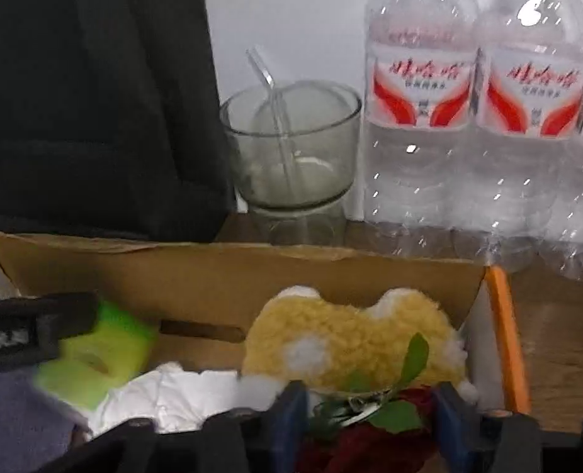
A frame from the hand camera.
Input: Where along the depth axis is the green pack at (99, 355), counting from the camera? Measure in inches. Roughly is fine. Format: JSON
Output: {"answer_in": 9}
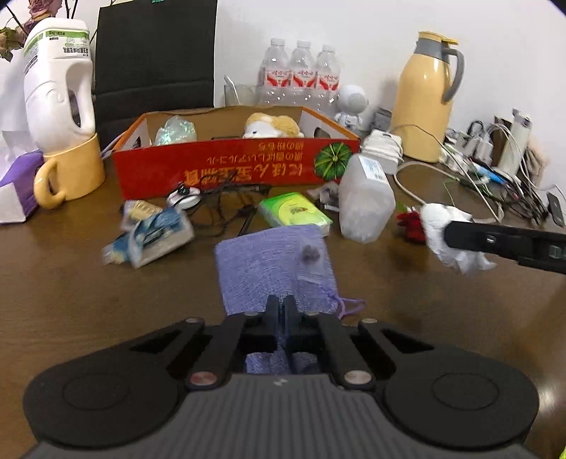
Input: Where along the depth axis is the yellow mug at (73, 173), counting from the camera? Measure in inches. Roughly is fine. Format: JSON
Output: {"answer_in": 11}
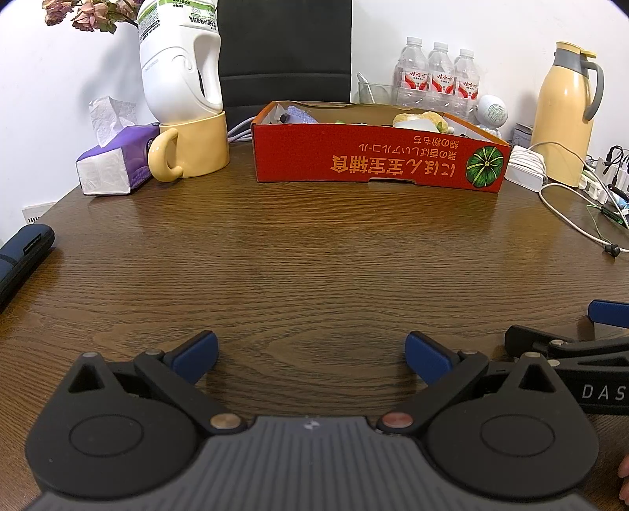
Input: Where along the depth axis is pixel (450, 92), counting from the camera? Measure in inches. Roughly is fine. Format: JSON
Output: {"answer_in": 20}
